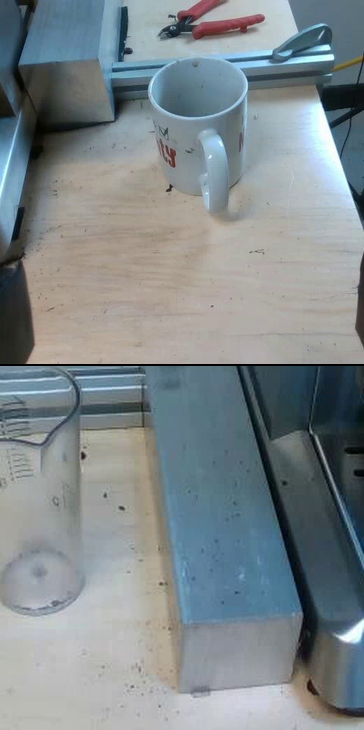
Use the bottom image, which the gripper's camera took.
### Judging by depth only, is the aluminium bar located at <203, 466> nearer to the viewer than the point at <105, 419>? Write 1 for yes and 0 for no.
1

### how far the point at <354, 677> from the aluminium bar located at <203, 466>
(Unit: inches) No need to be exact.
About 5 in.

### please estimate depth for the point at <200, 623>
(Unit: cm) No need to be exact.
The camera is 34 cm from the point at <200, 623>.

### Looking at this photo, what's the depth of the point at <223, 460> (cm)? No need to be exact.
It's 40 cm away.

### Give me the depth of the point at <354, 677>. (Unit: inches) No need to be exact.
14 in.

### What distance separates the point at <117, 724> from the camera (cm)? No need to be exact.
It's 36 cm away.

